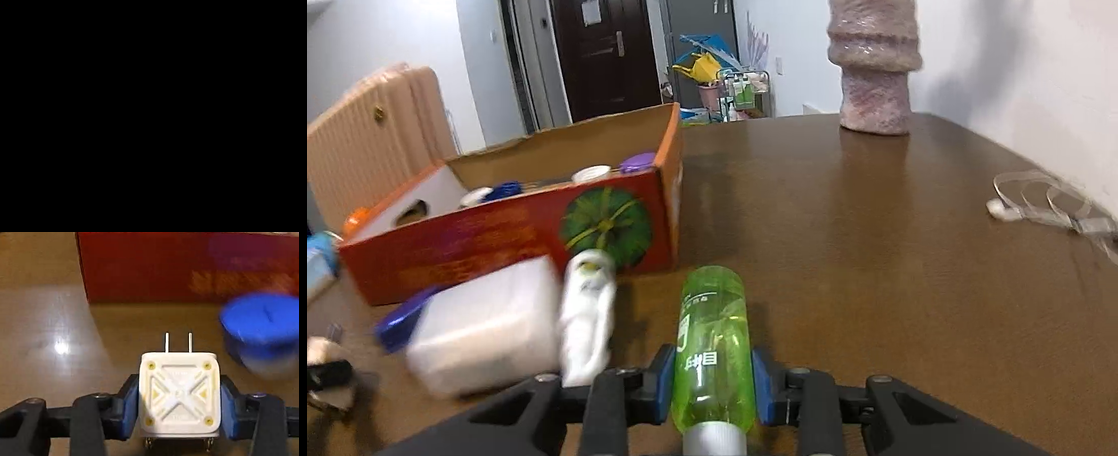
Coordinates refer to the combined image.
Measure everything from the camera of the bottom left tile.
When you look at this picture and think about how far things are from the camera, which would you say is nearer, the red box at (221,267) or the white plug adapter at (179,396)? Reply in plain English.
Of the red box at (221,267) and the white plug adapter at (179,396), the shallower in depth is the white plug adapter.

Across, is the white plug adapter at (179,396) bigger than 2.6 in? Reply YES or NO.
NO

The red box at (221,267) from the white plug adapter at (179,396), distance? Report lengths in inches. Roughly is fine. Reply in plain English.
The segment joining the red box at (221,267) and the white plug adapter at (179,396) has a length of 5 in.

